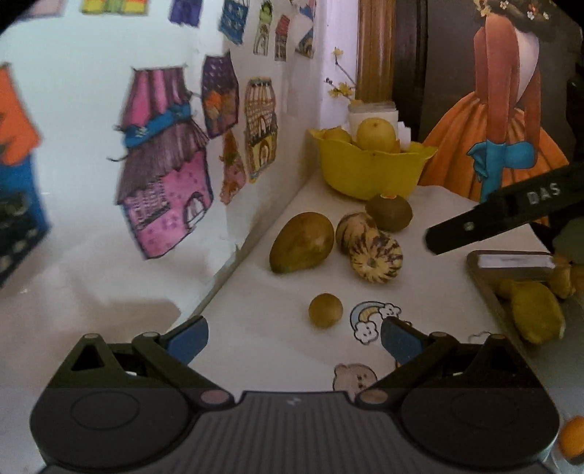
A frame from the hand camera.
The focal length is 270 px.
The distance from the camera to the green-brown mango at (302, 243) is 0.247 m.
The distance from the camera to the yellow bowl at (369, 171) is 0.361 m.
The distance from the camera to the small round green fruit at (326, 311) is 0.201 m.
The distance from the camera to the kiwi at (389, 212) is 0.325 m.
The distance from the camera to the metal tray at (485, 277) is 0.263 m.
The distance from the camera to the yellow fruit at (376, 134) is 0.314 m.
